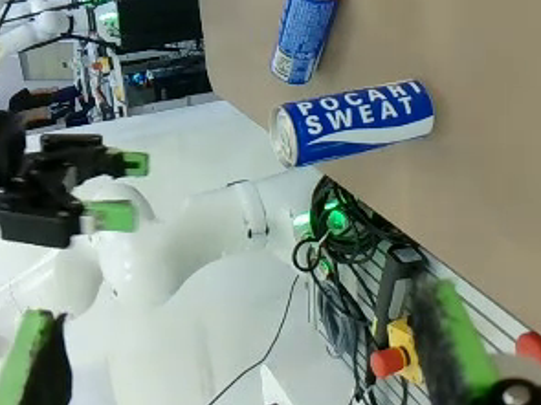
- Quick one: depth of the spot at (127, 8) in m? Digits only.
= 3.00
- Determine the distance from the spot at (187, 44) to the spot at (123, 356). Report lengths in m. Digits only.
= 1.97
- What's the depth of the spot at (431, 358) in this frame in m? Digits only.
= 0.13
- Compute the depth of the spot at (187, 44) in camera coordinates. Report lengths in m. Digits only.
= 3.60
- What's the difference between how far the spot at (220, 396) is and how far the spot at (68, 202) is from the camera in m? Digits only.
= 1.98
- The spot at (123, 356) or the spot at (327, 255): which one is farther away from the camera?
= spot at (123, 356)
